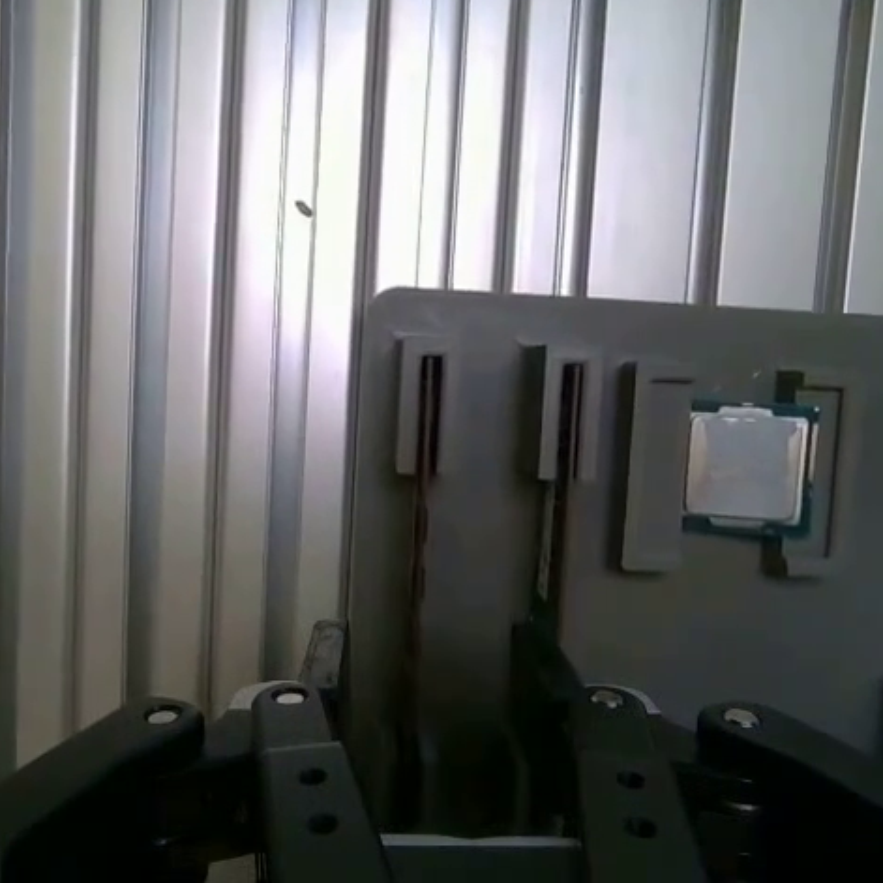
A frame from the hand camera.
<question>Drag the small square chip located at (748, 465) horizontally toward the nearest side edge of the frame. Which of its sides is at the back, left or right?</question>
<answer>left</answer>
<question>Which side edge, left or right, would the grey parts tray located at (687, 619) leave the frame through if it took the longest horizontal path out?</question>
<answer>left</answer>
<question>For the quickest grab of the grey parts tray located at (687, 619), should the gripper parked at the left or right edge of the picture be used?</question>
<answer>right</answer>
